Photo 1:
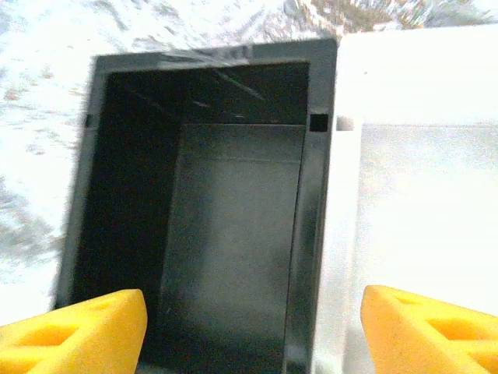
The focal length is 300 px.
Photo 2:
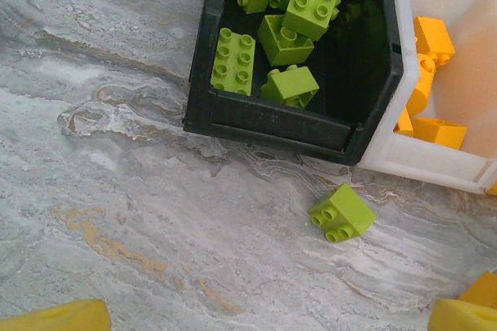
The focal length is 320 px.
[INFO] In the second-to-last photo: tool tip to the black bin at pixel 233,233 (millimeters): 106
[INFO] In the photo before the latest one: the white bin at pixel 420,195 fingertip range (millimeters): 125
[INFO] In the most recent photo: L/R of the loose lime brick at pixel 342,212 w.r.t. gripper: right
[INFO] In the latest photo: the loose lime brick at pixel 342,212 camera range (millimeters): 204
